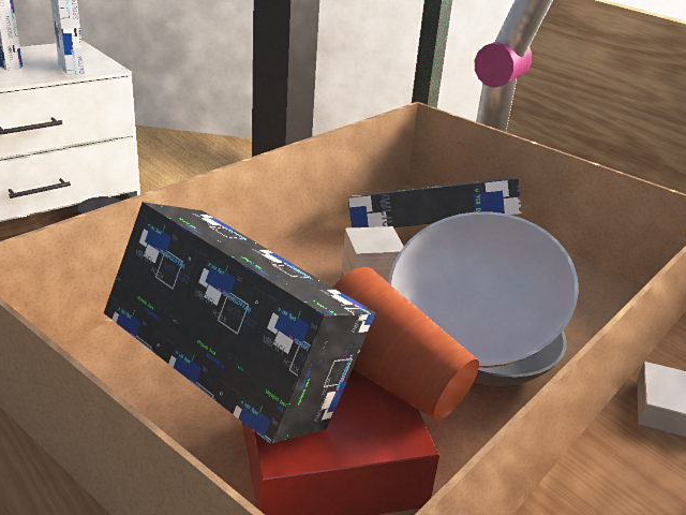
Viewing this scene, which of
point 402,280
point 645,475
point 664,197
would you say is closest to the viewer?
point 645,475

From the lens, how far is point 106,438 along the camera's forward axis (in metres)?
0.469

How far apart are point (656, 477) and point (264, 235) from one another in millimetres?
463

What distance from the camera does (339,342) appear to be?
479 mm

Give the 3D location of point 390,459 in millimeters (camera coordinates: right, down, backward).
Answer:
(33, 138, -498)

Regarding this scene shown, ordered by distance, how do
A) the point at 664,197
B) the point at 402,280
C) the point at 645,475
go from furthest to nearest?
1. the point at 664,197
2. the point at 402,280
3. the point at 645,475

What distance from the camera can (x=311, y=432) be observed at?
0.504 meters

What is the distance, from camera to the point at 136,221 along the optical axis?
0.547 m

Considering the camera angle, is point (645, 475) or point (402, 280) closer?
point (645, 475)

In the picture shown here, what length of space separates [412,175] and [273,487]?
598mm

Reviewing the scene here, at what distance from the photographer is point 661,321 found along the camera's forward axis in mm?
701

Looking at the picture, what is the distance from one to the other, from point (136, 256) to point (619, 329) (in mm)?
375

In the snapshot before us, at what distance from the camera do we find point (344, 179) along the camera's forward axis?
895 mm

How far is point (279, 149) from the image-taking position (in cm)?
78.3

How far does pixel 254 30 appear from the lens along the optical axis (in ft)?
9.072

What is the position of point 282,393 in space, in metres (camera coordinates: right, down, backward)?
(-0.038, 0.086, -0.464)

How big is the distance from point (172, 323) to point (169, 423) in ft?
0.360

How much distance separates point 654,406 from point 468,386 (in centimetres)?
18.3

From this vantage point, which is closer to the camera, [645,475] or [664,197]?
[645,475]

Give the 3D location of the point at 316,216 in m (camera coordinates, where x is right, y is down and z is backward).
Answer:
(-0.032, -0.050, -0.881)

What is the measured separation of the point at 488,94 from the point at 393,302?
53.5cm

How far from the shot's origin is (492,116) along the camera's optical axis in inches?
39.44
